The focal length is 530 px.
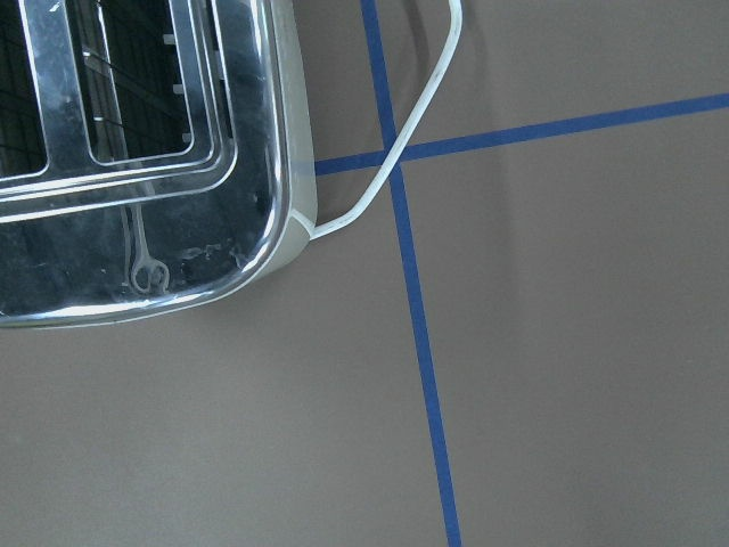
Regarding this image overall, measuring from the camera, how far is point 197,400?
387 millimetres

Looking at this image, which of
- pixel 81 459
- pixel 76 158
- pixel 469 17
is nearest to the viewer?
pixel 76 158

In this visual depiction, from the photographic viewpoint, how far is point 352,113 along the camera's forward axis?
36.7 cm

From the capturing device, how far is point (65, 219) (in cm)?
19.1

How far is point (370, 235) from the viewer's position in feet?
1.235

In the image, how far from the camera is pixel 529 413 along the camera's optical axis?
39.2 cm

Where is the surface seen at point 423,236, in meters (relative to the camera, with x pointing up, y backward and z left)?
(0.028, -0.377, -0.042)

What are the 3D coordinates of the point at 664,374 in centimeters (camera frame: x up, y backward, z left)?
(-7.3, -39.0, -22.2)

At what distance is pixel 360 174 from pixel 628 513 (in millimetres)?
325

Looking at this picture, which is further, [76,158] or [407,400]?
[407,400]

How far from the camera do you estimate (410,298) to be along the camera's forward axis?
1.252 ft

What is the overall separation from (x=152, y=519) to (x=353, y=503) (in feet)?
0.497

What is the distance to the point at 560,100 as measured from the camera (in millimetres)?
368

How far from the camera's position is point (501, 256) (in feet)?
1.245

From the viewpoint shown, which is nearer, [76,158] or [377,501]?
[76,158]

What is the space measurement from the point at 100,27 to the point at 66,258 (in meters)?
0.099

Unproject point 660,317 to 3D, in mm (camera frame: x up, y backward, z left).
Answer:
(-30, -386, -216)

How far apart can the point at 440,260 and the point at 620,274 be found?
131mm

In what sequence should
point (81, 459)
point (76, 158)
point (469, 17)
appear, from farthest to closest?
point (81, 459)
point (469, 17)
point (76, 158)

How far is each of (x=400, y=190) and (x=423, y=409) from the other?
0.161 metres

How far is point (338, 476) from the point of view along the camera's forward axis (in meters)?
0.395

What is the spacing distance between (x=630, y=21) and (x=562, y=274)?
180 millimetres

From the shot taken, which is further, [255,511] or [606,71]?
[255,511]
